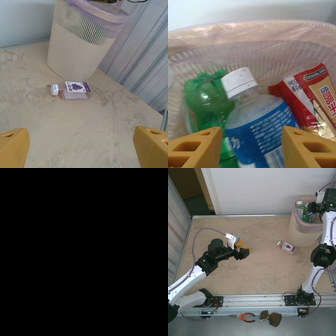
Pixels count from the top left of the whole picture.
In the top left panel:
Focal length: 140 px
As the crow flies, the bin at column 74, row 52 to point column 113, row 87 is 11.5 in.
Along the camera's viewing axis, point column 101, row 112 is 20.4 in out.
Ranking point column 113, row 87 and the bin at column 74, row 52 by depth, the farther comes out as point column 113, row 87.
The z-distance from the camera to point column 24, row 92 is 17.9 in.
From where the picture was taken, point column 79, row 124 is about 17.4 in away.
The range from the camera to point column 68, row 59 is 19.6 in.
Going straight from point column 101, row 112 to point column 77, row 97 covers 4.3 in.
